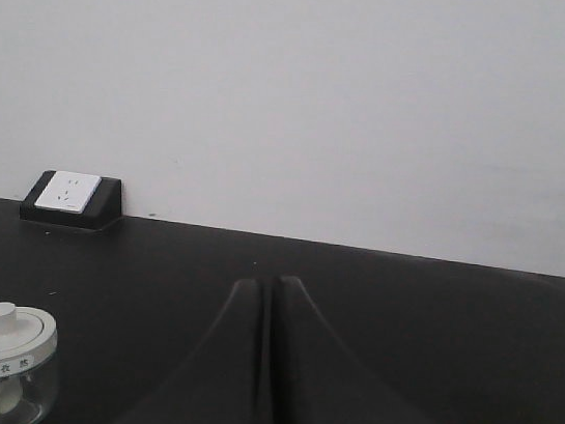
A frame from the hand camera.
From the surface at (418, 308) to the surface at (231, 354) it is 25.8 inches.
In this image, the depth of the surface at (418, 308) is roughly 27.5 inches.
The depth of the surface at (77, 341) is 21.7 inches.
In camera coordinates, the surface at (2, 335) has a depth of 15.9 inches.
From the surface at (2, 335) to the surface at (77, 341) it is 6.0 inches.
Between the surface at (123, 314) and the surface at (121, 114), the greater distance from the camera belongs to the surface at (121, 114).
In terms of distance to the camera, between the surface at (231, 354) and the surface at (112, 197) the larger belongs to the surface at (112, 197).
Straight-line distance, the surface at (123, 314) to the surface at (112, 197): 13.1 inches.
